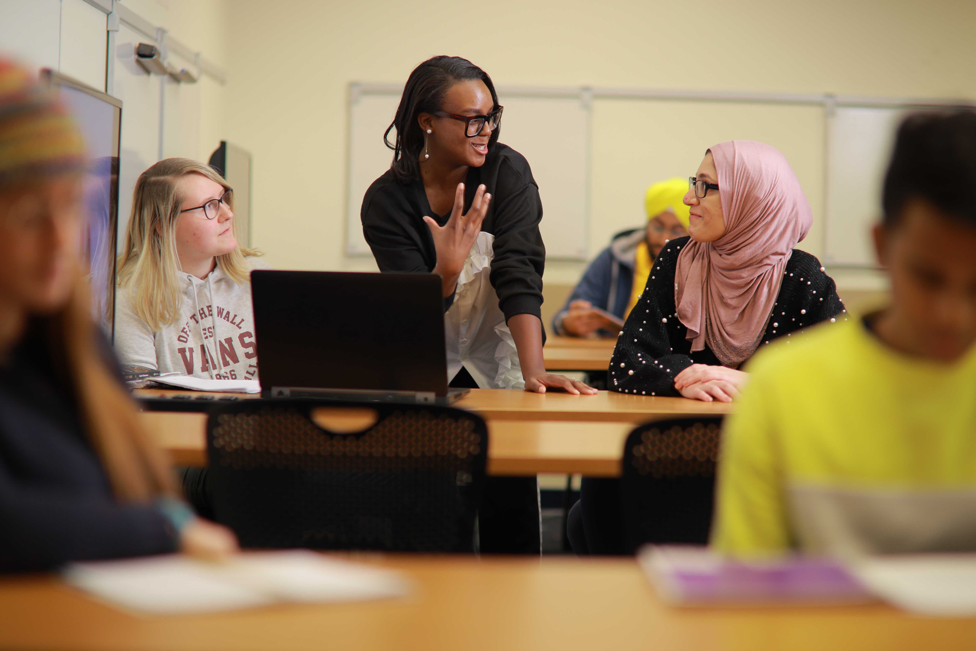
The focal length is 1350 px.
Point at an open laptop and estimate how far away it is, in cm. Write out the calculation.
Position in the image: (350, 336)
Endpoints: (255, 322), (446, 351)
Apparent span = sqrt((446 - 255)^2 + (351 - 322)^2) = 193 px
True span: about 34.2 cm
Distance = focal length * true span / apparent span = 1350 * 34.2 / 193 = 239.2 cm
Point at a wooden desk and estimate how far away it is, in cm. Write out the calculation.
Position in the image: (549, 403)
Endpoints: (139, 393), (729, 408)
Apparent span = sqrt((729 - 139)^2 + (408 - 393)^2) = 590 px
True span: about 109.6 cm
Distance = focal length * true span / apparent span = 1350 * 109.6 / 590 = 250.8 cm
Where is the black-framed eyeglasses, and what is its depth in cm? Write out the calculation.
Position in the image: (475, 120)
Endpoints: (431, 112), (501, 121)
Apparent span = sqrt((501 - 431)^2 + (121 - 112)^2) = 71 px
True span: about 14.7 cm
Distance = focal length * true span / apparent span = 1350 * 14.7 / 71 = 279.5 cm
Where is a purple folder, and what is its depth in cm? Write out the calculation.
Position in the image: (747, 579)
Endpoints: (641, 567), (870, 594)
Apparent span = sqrt((870 - 641)^2 + (594 - 567)^2) = 231 px
True span: about 25.4 cm
Distance = focal length * true span / apparent span = 1350 * 25.4 / 231 = 148.4 cm
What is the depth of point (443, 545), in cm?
201.6
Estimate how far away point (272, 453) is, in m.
2.008
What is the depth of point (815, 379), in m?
1.591
